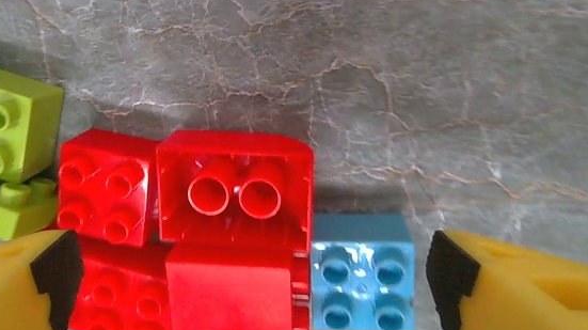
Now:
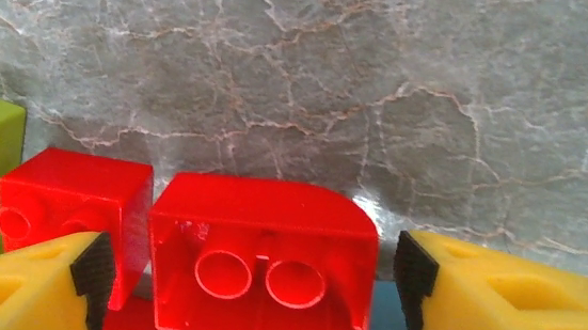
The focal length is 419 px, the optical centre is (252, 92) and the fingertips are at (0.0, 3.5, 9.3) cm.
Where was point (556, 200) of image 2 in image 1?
[449, 142]
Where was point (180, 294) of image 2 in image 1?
[178, 214]
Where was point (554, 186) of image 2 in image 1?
[446, 131]
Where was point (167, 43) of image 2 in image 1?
[169, 36]
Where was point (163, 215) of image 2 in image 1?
[165, 149]
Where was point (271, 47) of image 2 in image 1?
[242, 37]
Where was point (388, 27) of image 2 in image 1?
[322, 20]
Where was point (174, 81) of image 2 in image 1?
[174, 64]
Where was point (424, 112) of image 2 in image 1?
[351, 80]
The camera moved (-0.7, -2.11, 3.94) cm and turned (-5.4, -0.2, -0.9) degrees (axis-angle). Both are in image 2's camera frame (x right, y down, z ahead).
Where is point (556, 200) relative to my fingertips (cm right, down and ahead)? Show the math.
Same point in image 1: (449, 142)
Lens distortion: small
Without the rotation = (449, 142) rotated by (5.4, 0.2, 0.9) degrees = (449, 105)
Disparity in x = 449 - 556 = -107 px
Pixels from centre = 449 - 252 = 197 px
Depth = (focal length * move right - pixels from centre * move ahead) / disparity = (419 * (-0.7) - 197 * 3.94) / (-107) = (-293.3 - 776.18) / (-107) = -1069.48 / (-107) = 10.0 cm
Right of the camera = (x - centre x) * depth / focal length = (556 - 252) * 10.0 / 419 = 7.3 cm
Down from the camera = (y - centre y) * depth / focal length = (200 - 92) * 10.0 / 419 = 2.6 cm
From the fingertips = (right, down, depth) - fingertips = (7.3, 2.6, 10.0) - (0.0, 3.5, 9.3) = (7.3, -0.9, 0.7) cm
Between the fingers? no
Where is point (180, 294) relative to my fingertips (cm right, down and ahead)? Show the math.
Same point in image 1: (178, 214)
Lens distortion: small
Without the rotation = (178, 214) rotated by (5.4, 0.2, 0.9) degrees = (180, 171)
Disparity in y = 171 - 294 = -123 px
Pixels from centre = 171 - 92 = 79 px
Depth = (focal length * move down - pixels from centre * move ahead) / disparity = (419 * (-2.11) - 79 * 3.94) / (-123) = (-884.09 - 311.26) / (-123) = -1195.35 / (-123) = 9.7 cm
Right of the camera = (x - centre x) * depth / focal length = (180 - 252) * 9.7 / 419 = -1.7 cm
Down from the camera = (y - centre y) * depth / focal length = (294 - 92) * 9.7 / 419 = 4.7 cm
From the fingertips = (right, down, depth) - fingertips = (-1.7, 4.7, 9.7) - (0.0, 3.5, 9.3) = (-1.7, 1.2, 0.4) cm
Between the fingers? maybe
